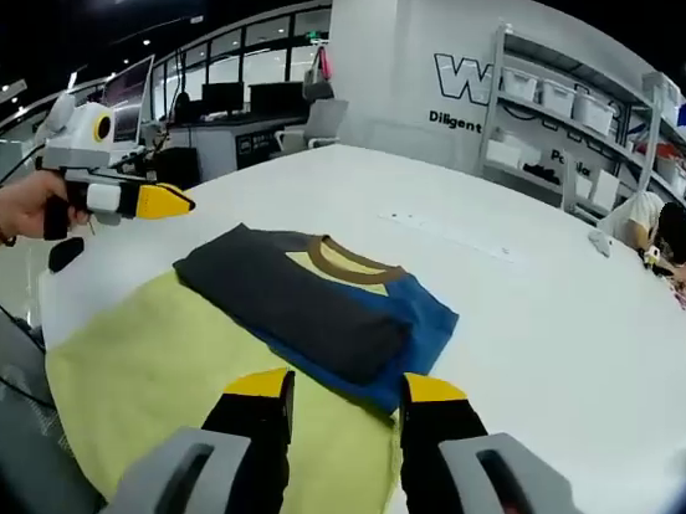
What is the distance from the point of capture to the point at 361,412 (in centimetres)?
16.8

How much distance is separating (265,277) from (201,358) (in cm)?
12.2

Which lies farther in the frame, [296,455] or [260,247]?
[260,247]

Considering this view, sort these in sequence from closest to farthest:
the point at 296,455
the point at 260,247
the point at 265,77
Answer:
the point at 296,455, the point at 260,247, the point at 265,77

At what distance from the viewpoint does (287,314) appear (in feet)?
0.819

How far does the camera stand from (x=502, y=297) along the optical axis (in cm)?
28.5

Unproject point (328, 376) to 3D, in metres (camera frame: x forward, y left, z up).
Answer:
(0.195, 0.011, -0.096)

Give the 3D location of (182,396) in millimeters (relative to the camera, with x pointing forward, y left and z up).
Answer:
(159, 129, -113)

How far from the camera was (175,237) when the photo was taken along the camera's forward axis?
40.0cm

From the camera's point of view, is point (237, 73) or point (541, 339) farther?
point (237, 73)

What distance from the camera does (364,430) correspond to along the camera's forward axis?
15.4cm

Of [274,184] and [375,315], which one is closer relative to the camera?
[375,315]

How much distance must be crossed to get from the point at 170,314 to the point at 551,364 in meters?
0.406

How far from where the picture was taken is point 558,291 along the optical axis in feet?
0.952

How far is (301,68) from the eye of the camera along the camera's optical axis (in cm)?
212.3

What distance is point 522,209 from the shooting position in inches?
23.86

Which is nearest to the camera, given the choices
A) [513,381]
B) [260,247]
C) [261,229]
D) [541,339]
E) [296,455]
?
[296,455]

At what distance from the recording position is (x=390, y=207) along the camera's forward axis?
0.535 m

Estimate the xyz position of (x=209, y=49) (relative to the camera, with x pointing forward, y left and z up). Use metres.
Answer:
(2.649, 2.026, 3.166)

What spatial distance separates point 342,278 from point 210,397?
194 millimetres

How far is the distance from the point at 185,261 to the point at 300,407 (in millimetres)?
262

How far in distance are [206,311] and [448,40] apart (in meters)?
2.276

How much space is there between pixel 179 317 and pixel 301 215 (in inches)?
11.99
